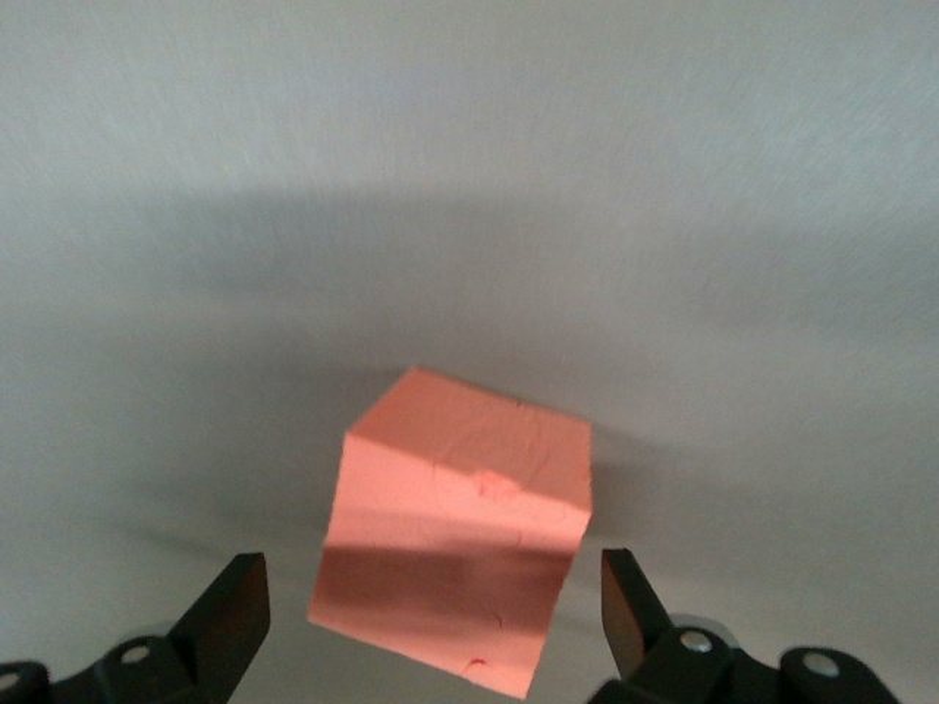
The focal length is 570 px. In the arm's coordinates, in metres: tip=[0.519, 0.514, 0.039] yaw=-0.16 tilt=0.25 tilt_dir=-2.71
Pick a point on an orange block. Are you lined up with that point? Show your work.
Orange block: at (461, 506)
Spot straight below the gripper: (435, 560)
Error right in the image ≈ 0.012 m
Error up in the image ≈ 0.029 m
Image right, in the arm's axes = (cos(yaw), sin(yaw)) = (cos(-0.16), sin(-0.16)) = (0.987, -0.159)
Image up, in the arm's axes = (-sin(yaw), cos(yaw)) = (0.159, 0.987)
Move = error right × image right + error up × image up = 0.012 × (0.987, -0.159) + 0.029 × (0.159, 0.987) = (0.016, 0.027) m
Target = tip + move = (0.519, 0.514) + (0.016, 0.027) = (0.535, 0.541) m
Distance to move = √(0.016² + 0.027²) = 0.031 m
Lined up (within 0.02 m)? 0.031 ≥ 0.02, so no
